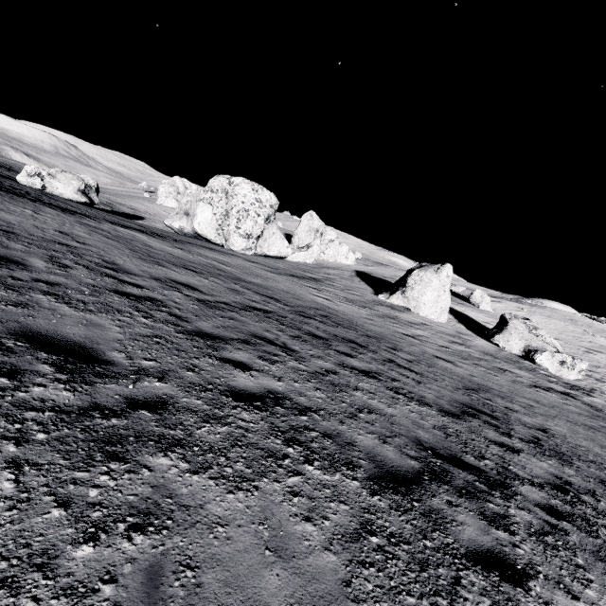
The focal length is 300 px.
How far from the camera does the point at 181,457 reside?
9.17ft

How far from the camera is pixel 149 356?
173 inches

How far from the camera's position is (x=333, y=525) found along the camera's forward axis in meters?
2.70

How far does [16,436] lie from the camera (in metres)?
2.40

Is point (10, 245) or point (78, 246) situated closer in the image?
point (10, 245)

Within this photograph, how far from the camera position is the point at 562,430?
9.60 m

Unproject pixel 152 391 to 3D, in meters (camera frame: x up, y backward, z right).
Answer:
(-1.06, -3.62, -1.79)

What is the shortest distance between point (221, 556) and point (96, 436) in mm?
1496

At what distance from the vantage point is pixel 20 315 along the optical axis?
417 cm

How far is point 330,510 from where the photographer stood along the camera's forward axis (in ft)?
9.37

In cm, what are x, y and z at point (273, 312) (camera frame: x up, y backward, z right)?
(-34, -1028, -101)

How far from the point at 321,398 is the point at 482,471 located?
281 cm

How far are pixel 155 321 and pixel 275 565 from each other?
15.4 feet

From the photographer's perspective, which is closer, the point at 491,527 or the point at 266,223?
the point at 491,527

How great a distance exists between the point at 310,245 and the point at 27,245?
35.9 m

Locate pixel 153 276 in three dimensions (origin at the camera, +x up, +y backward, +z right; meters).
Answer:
(0.77, -9.02, -4.44)

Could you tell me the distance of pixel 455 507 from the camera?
144 inches

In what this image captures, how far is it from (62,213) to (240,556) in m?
17.6

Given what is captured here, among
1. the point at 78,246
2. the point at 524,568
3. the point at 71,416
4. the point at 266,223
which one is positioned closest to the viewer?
the point at 71,416

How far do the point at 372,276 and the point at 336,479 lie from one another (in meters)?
37.0

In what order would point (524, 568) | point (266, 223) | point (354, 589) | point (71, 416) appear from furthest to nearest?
point (266, 223) > point (524, 568) > point (71, 416) > point (354, 589)

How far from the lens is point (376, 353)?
1022 centimetres
